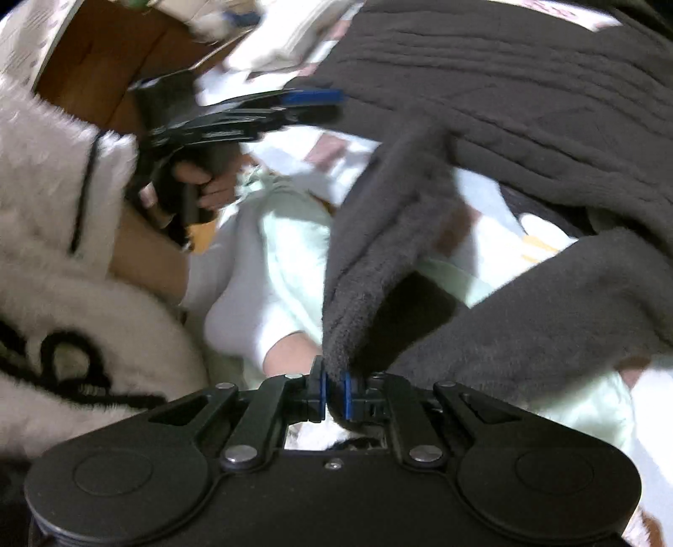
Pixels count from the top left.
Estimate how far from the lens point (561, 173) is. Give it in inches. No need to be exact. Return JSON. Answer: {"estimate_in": 9}
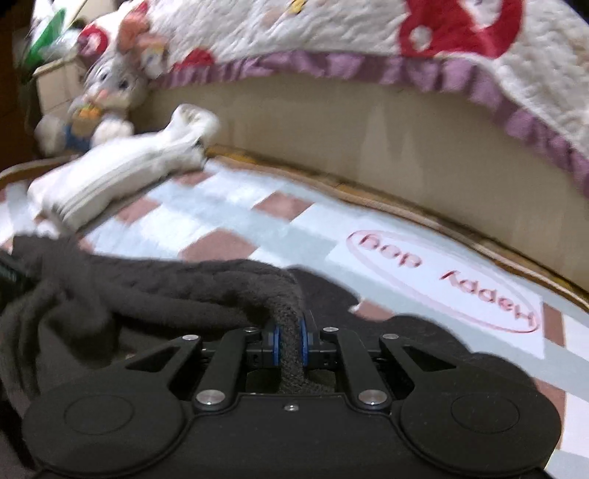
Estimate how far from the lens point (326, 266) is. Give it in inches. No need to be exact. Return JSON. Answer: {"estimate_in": 12}
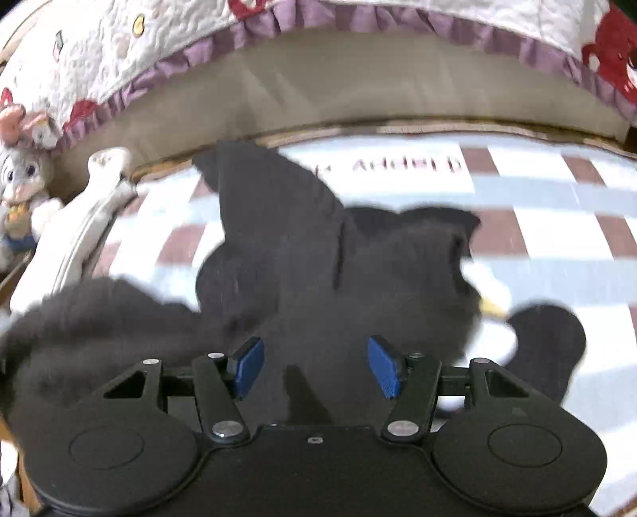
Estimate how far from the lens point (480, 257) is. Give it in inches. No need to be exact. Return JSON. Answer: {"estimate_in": 10}
